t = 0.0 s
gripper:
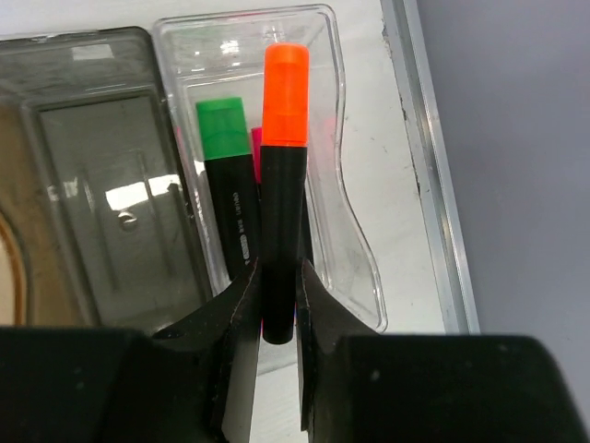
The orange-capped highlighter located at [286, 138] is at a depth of 11.6cm.
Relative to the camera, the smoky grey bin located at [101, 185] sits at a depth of 20.6cm.
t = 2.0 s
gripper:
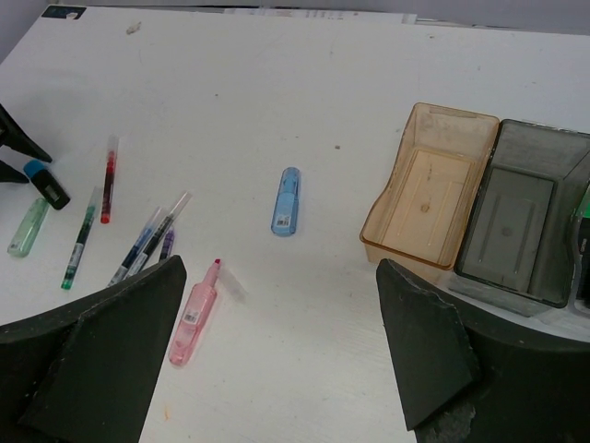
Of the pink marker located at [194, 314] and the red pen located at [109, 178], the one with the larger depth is the red pen.
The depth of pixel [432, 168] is 39.8cm.
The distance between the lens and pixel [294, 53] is 52.0cm.
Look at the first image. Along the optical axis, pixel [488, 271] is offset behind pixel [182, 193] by 7.3cm.
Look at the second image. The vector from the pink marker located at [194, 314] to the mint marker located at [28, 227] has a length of 29.4cm.
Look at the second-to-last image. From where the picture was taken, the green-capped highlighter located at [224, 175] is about 19.3cm away.
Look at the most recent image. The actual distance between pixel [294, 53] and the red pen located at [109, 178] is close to 31.6cm.
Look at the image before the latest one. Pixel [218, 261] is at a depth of 19.9cm.
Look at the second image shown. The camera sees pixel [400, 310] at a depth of 12.1cm.
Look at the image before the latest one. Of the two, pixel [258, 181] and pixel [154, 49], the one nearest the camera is pixel [154, 49].
